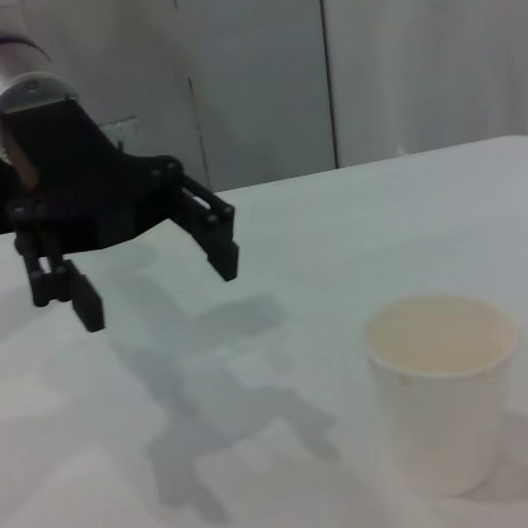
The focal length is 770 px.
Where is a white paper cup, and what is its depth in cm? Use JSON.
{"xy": [439, 350], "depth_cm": 40.6}
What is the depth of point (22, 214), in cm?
35.9
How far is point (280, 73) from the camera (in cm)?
147.2
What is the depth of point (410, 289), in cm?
57.9
